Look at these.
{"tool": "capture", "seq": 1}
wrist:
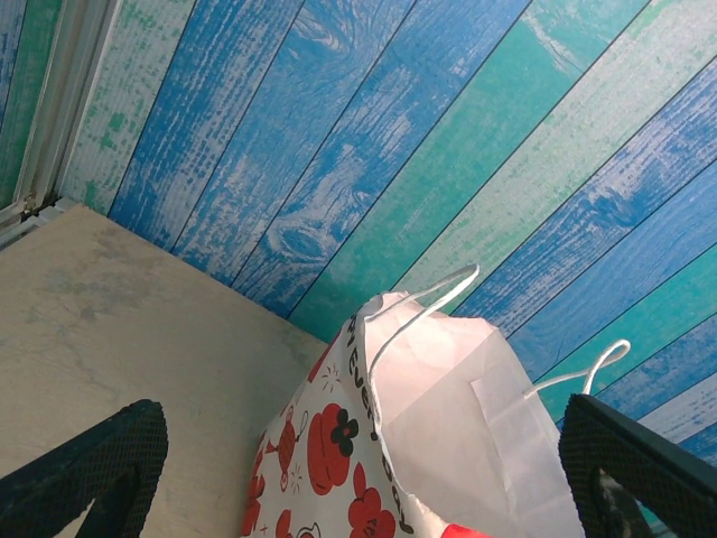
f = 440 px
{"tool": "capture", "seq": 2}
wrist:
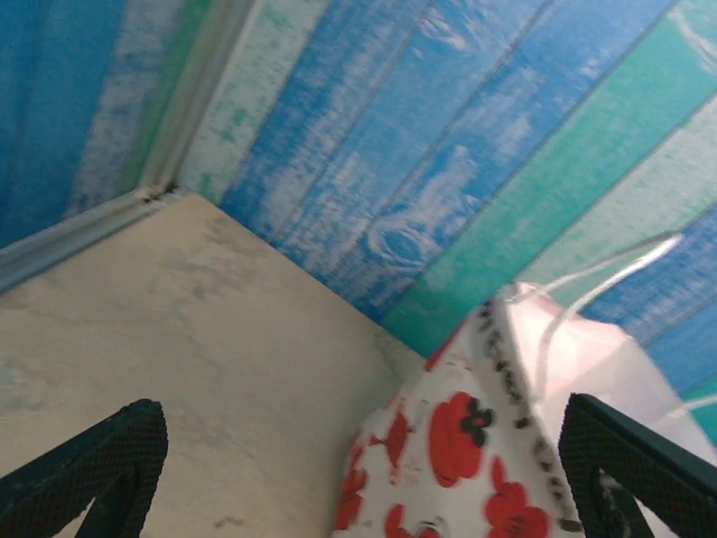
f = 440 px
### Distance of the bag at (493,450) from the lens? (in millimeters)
247

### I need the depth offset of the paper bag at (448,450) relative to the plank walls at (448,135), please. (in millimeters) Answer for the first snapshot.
-121

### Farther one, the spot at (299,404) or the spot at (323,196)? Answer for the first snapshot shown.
spot at (323,196)

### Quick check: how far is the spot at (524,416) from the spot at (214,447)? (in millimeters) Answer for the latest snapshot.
267

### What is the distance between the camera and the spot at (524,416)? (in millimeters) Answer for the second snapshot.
226

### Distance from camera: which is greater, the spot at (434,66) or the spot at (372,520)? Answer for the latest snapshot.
spot at (434,66)

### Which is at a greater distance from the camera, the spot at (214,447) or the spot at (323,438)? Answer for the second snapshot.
spot at (323,438)

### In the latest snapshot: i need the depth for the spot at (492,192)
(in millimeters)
533

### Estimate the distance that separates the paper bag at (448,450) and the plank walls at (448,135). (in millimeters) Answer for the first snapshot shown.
343

